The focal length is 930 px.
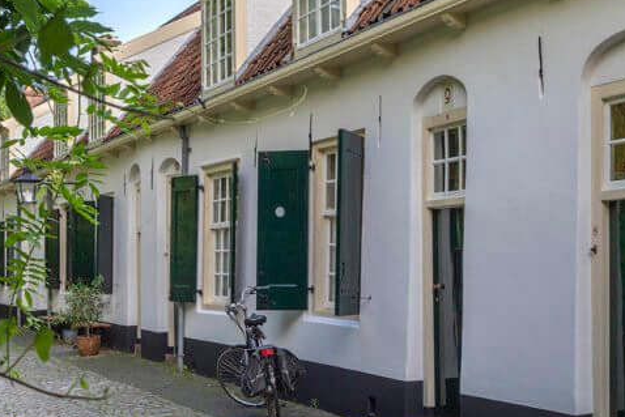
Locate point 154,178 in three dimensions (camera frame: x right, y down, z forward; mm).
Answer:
(-2563, -498, 15886)

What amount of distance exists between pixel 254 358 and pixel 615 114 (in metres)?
4.93

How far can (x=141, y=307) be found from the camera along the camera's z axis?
16.6 meters

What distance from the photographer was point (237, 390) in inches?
453

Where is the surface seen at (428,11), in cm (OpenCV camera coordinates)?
(104, -177, 827)

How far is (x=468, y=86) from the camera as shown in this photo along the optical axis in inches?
319

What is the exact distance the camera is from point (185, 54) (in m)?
17.3

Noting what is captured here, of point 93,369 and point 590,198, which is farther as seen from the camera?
point 93,369

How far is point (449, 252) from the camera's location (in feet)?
29.0

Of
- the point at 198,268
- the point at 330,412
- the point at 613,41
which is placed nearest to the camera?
the point at 613,41

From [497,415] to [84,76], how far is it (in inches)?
253

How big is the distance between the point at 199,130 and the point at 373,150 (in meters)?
5.22

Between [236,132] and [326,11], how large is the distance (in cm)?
274

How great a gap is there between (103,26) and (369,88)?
26.3 ft

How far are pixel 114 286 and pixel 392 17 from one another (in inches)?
409

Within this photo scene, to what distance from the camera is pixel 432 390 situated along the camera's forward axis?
29.5ft

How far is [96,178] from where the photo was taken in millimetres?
4743

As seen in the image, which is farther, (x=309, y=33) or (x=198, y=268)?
(x=198, y=268)

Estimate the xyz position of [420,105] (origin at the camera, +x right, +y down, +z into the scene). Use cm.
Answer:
(106, -101, 904)

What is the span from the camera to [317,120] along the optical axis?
10.8 metres

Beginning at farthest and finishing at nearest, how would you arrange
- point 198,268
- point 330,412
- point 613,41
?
point 198,268 > point 330,412 > point 613,41

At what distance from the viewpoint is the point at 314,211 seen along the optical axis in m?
10.9

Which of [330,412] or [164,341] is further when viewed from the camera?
[164,341]
